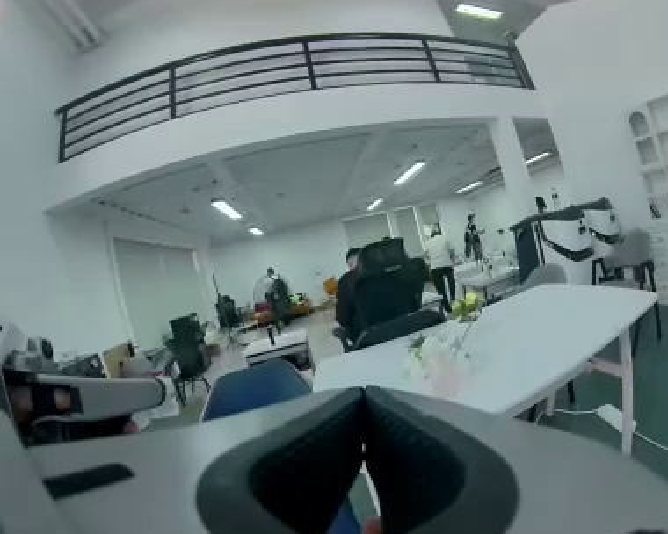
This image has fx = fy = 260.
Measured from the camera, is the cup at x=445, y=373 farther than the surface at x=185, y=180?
nope
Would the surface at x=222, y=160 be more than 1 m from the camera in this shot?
yep
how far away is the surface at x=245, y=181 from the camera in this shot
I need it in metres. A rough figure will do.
3.75
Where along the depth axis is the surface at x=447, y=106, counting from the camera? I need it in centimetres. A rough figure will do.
244
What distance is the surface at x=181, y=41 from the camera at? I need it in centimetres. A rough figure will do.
233
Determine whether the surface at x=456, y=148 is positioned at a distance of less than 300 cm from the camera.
nope
